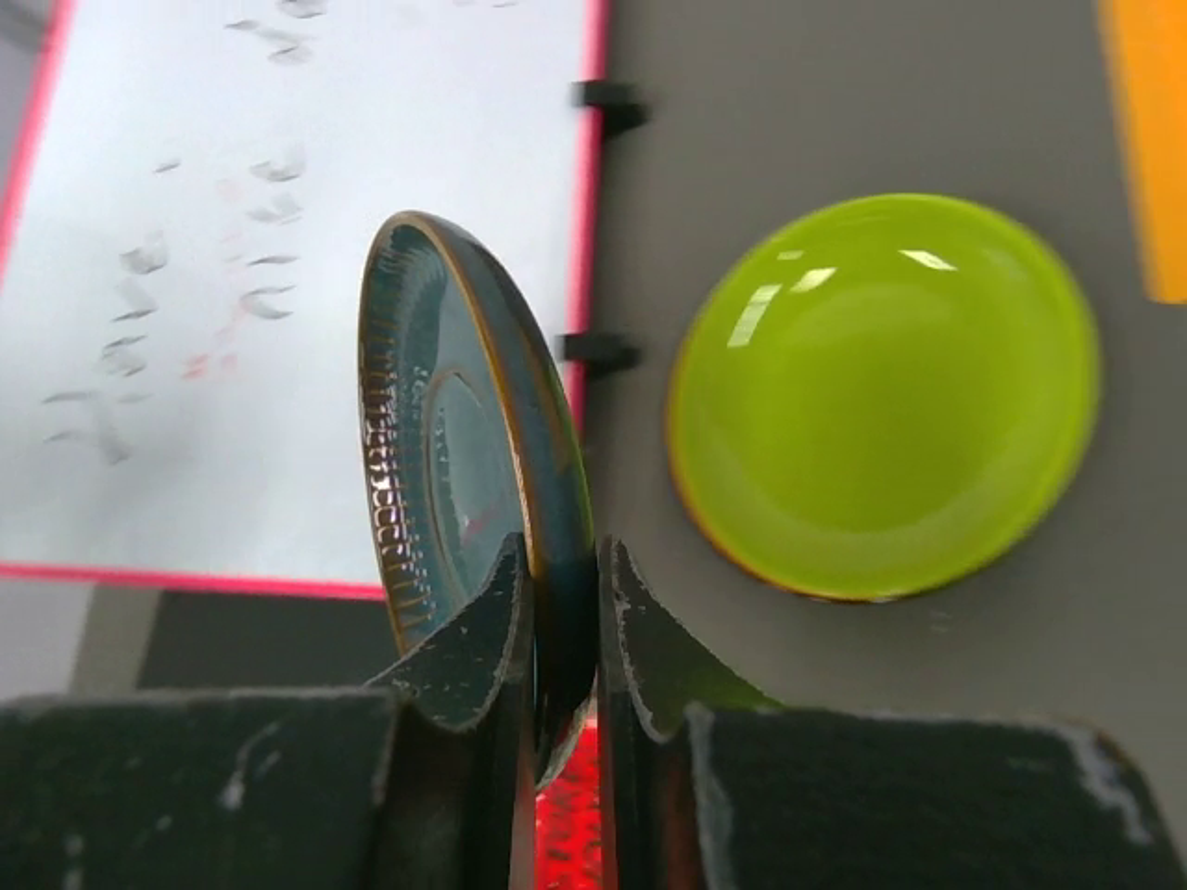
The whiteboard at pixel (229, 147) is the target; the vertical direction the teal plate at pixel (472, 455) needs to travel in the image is up.
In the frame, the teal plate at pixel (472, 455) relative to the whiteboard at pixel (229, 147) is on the right.
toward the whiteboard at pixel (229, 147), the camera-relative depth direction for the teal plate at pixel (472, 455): farther
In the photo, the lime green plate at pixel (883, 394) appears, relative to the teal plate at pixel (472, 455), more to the right.
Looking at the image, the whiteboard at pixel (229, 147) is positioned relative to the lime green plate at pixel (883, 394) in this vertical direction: up.
